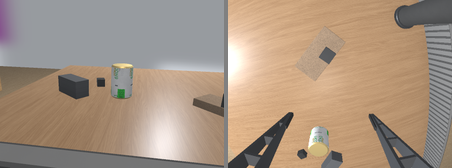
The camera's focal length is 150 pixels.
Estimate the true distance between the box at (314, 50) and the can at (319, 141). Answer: approx 31.3 centimeters
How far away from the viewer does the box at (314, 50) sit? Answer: Around 46.7 centimeters.
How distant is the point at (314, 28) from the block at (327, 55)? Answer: I get 11.7 centimeters.
